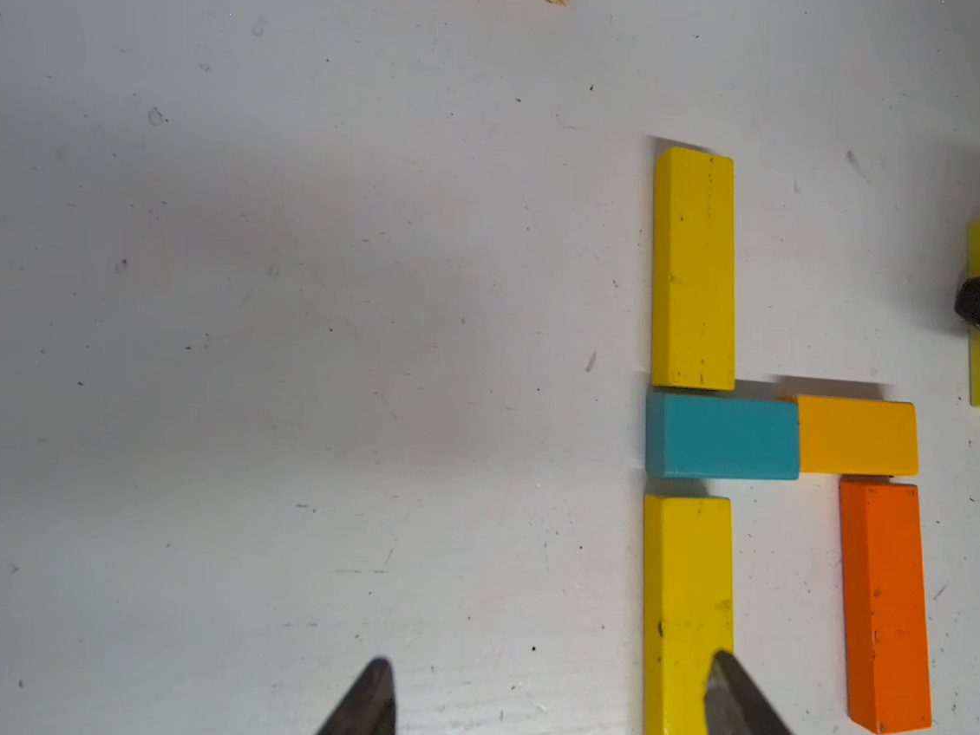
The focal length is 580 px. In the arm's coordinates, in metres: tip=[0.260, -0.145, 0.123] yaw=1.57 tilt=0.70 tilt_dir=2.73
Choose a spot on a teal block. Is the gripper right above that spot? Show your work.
Teal block: pixel (714, 438)
Spot straight below the gripper: (442, 562)
Error right in the picture ~ 0.098 m
Error up in the picture ~ 0.040 m
Picture right, in the arm's axes = (cos(yaw), sin(yaw)) = (cos(1.57), sin(1.57)) = (0.001, 1.000)
Picture up, in the arm's axes = (-sin(yaw), cos(yaw)) = (-1.000, 0.001)
Move = error right * picture right + error up * picture up = 0.098 * (0.001, 1.000) + 0.040 * (-1.000, 0.001) = (-0.040, 0.098) m
Target = tip + move = (0.260, -0.145) + (-0.040, 0.098) = (0.220, -0.047) m
Length of the move = sqrt((-0.040)**2 + 0.098**2) = 0.106 m
Lined up (within 0.02 m)? 0.106 >= 0.02, so no
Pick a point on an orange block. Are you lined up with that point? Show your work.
Orange block: pixel (887, 647)
Spot straight below the gripper: (442, 562)
Error right in the picture ~ 0.174 m
Error up in the picture ~ -0.037 m
Picture right, in the arm's axes = (cos(yaw), sin(yaw)) = (cos(1.57), sin(1.57)) = (0.001, 1.000)
Picture up, in the arm's axes = (-sin(yaw), cos(yaw)) = (-1.000, 0.001)
Move = error right * picture right + error up * picture up = 0.174 * (0.001, 1.000) + (-0.037) * (-1.000, 0.001) = (0.037, 0.174) m
Target = tip + move = (0.260, -0.145) + (0.037, 0.174) = (0.297, 0.029) m
Length of the move = sqrt(0.037**2 + 0.174**2) = 0.178 m
Lined up (within 0.02 m)? 0.178 >= 0.02, so no
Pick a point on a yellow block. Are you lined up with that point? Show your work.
Yellow block: pixel (690, 524)
Spot straight below the gripper: (442, 562)
Error right in the picture ~ 0.087 m
Error up in the picture ~ 0.010 m
Picture right, in the arm's axes = (cos(yaw), sin(yaw)) = (cos(1.57), sin(1.57)) = (0.001, 1.000)
Picture up, in the arm's axes = (-sin(yaw), cos(yaw)) = (-1.000, 0.001)
Move = error right * picture right + error up * picture up = 0.087 * (0.001, 1.000) + 0.010 * (-1.000, 0.001) = (-0.010, 0.087) m
Target = tip + move = (0.260, -0.145) + (-0.010, 0.087) = (0.250, -0.058) m
Length of the move = sqrt((-0.010)**2 + 0.087**2) = 0.088 m
Lined up (within 0.02 m)? 0.088 >= 0.02, so no
